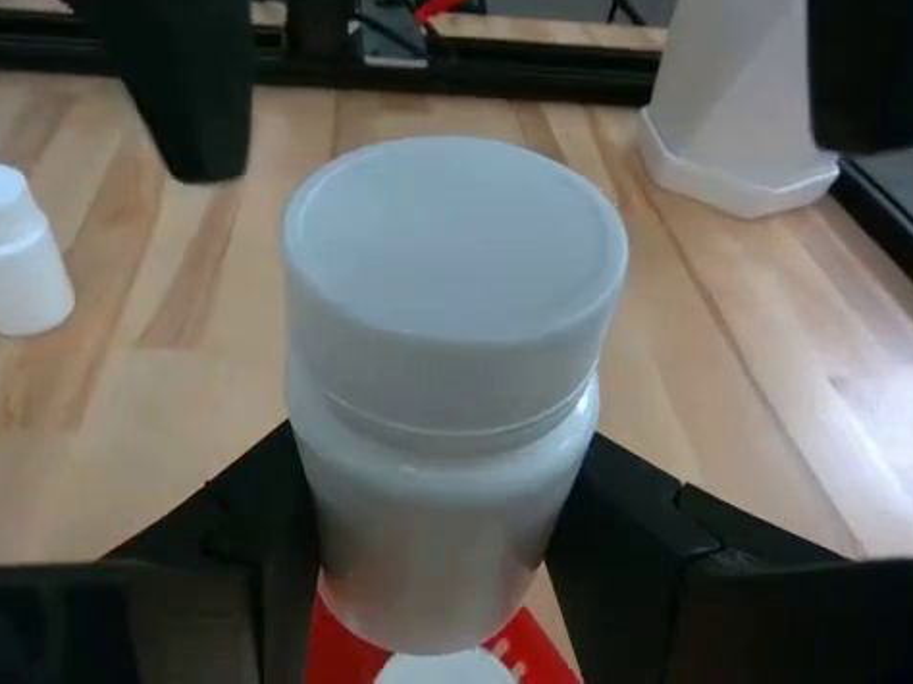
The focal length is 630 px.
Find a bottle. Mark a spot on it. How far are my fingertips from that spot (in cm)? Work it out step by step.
Where the fingertips would meet: pixel (440, 440), depth ≈ 10.9 cm
Bottle: pixel (453, 241), depth ≈ 6.0 cm
Forward = object depth − fingertip depth = 6.0 − 10.9 = -4.9 cm
Right of the fingertips ≈ -0.3 cm
Down from the fingertips ≈ -2.7 cm
Total distance = √(forward² + right² + down²) = √((-4.9)² + (-0.3)² + (-2.7)²) = 5.6 cm
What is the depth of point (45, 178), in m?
0.382
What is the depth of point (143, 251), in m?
0.341
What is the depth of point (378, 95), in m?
0.492
